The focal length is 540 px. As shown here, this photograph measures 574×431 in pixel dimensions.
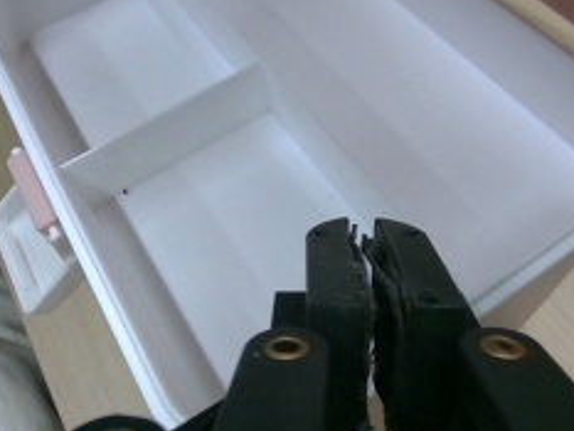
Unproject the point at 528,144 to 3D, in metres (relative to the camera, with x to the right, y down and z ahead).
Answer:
(0.082, -0.024, 0.178)

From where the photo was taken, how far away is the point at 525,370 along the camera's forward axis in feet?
0.199

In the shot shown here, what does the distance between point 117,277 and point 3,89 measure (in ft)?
0.282

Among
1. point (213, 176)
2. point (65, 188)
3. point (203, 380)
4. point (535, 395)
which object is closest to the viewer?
point (535, 395)

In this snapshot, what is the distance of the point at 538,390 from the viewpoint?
5.7cm

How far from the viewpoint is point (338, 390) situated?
74mm

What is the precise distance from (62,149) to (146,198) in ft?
0.112

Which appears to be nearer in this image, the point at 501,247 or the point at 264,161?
the point at 501,247

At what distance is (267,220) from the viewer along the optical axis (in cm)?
17.7

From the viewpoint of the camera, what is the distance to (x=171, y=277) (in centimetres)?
17.0

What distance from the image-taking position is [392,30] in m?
0.213

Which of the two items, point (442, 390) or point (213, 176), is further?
point (213, 176)

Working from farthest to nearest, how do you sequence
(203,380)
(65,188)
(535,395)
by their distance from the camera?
(65,188)
(203,380)
(535,395)

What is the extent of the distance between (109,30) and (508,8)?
162 millimetres

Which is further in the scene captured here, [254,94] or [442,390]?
[254,94]

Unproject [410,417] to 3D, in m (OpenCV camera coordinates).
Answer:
(0.017, 0.028, 0.072)

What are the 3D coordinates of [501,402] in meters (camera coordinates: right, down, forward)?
(0.023, 0.020, 0.056)

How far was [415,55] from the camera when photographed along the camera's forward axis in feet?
0.674

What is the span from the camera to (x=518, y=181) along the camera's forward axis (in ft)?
0.562

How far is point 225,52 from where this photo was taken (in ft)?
0.704

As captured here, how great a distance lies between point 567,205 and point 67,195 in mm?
153

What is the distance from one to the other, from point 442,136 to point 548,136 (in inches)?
1.39

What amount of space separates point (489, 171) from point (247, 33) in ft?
0.372
